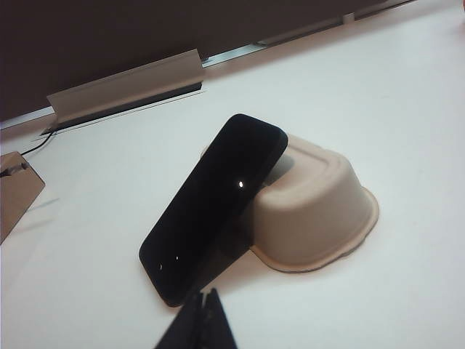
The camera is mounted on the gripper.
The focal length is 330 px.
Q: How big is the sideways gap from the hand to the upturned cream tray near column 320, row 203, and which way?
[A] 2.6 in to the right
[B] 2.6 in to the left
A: [A] 2.6 in to the right
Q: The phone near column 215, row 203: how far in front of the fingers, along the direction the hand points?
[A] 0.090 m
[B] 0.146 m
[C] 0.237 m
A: [B] 0.146 m
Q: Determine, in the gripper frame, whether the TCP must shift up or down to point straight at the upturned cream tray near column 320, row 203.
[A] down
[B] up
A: [A] down
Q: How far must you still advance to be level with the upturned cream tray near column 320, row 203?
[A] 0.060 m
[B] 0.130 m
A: [B] 0.130 m
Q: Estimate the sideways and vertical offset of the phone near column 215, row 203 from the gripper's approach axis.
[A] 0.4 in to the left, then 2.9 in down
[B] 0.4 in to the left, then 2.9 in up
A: [A] 0.4 in to the left, then 2.9 in down
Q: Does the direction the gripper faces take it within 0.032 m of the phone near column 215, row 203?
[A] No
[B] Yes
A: [A] No
